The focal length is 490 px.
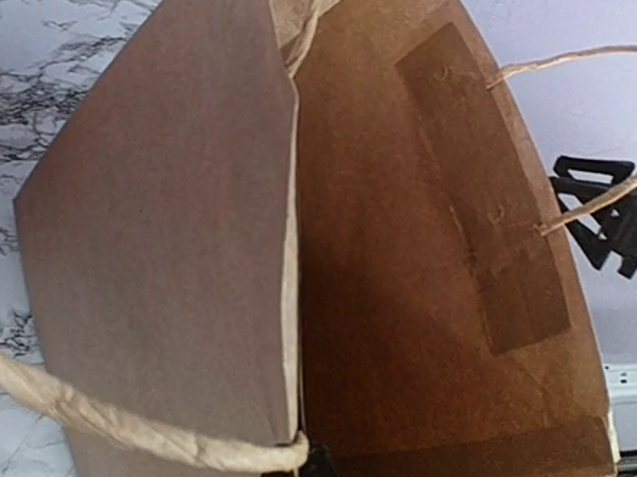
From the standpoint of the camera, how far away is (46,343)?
0.290 m

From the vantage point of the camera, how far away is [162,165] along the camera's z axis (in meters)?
0.151

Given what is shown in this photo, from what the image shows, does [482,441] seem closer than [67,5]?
Yes

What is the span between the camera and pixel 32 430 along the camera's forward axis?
295 mm

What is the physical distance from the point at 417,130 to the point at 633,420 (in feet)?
2.751

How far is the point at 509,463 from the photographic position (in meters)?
0.140

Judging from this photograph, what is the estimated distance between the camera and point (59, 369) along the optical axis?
0.273m

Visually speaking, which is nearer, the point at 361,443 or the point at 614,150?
the point at 361,443

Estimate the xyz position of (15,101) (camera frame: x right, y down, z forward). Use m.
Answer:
(-0.256, -0.113, 0.344)

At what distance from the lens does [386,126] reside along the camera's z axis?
0.173 meters

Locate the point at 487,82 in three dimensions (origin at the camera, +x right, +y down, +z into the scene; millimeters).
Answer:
(55, -50, 146)

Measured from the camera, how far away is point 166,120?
0.148 meters

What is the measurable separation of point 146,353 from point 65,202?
10.9 cm

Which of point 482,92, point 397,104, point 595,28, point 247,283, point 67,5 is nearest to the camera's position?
point 247,283

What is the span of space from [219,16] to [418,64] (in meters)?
0.073

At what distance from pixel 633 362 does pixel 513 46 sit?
2.001ft

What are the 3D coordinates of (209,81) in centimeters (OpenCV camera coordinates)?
(-3.0, -4.4, 12.9)

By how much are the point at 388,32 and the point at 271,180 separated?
0.094 metres

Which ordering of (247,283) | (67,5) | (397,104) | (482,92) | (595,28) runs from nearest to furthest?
(247,283) → (482,92) → (397,104) → (67,5) → (595,28)

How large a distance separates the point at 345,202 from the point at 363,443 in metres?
0.096

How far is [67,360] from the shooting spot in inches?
10.07

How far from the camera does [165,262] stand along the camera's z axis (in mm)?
151

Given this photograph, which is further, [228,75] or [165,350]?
[165,350]
